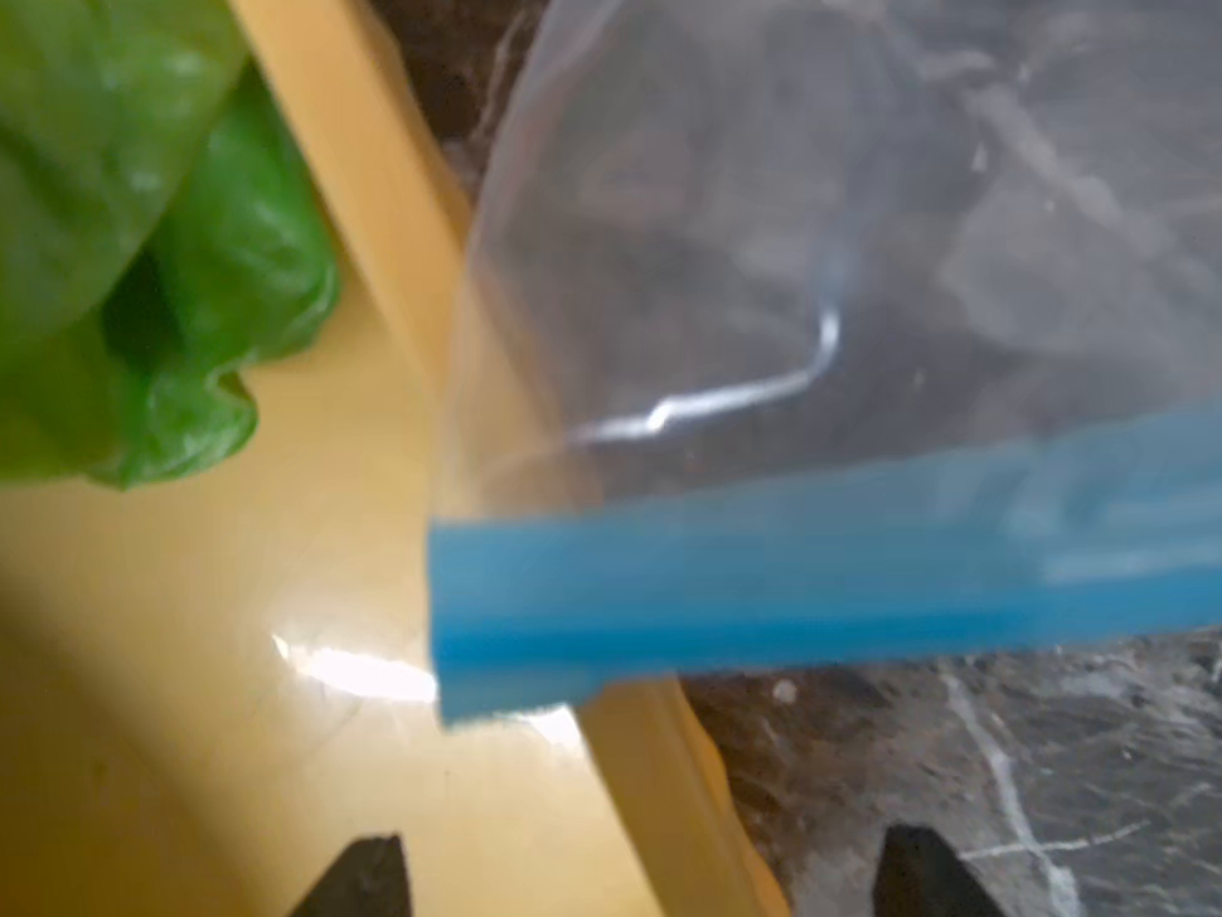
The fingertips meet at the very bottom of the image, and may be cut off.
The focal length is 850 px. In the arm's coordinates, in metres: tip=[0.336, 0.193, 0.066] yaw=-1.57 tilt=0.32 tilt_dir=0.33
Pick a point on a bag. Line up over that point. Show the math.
Bag: at (1168, 195)
Going straight down, the gripper lands at: (674, 668)
Gap right in the image ≈ 0.073 m
Gap up in the image ≈ 0.074 m
Image right, in the arm's axes = (cos(yaw), sin(yaw)) = (cos(-1.57), sin(-1.57)) = (0.001, -1.000)
Image up, in the arm's axes = (-sin(yaw), cos(yaw)) = (1.000, 0.001)
Move = gap right × image right + gap up × image up = 0.073 × (0.001, -1.000) + 0.074 × (1.000, 0.001) = (0.074, -0.073) m
Goal = tip + move = (0.336, 0.193) + (0.074, -0.073) = (0.410, 0.120) m
Length of the move = √(0.074² + (-0.073)²) = 0.104 m
Lined up before the move (within 0.02 m)? 0.104 ≥ 0.02, so no
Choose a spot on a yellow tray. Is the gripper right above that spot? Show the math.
Yellow tray: at (51, 721)
Going straight down, the gripper lands at: (674, 668)
Gap right in the image ≈ -0.112 m
Gap up in the image ≈ -0.013 m
Image right, in the arm's axes = (cos(yaw), sin(yaw)) = (cos(-1.57), sin(-1.57)) = (0.001, -1.000)
Image up, in the arm's axes = (-sin(yaw), cos(yaw)) = (1.000, 0.001)
Move = gap right × image right + gap up × image up = -0.112 × (0.001, -1.000) + (-0.013) × (1.000, 0.001) = (-0.013, 0.112) m
Goal = tip + move = (0.336, 0.193) + (-0.013, 0.112) = (0.323, 0.305) m
Length of the move = √((-0.013)² + 0.112²) = 0.113 m
Lined up (within 0.02 m)? 0.113 ≥ 0.02, so no
